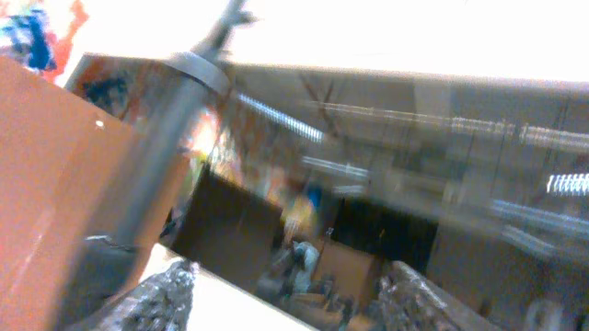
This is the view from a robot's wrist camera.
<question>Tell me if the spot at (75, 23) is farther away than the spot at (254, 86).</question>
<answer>No.</answer>
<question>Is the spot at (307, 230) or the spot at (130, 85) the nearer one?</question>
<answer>The spot at (130, 85).</answer>
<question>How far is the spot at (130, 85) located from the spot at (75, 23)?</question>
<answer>0.51 m.</answer>
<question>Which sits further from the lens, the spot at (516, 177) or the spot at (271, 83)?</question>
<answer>The spot at (271, 83).</answer>
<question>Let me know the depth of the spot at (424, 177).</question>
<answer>3.87 m.</answer>
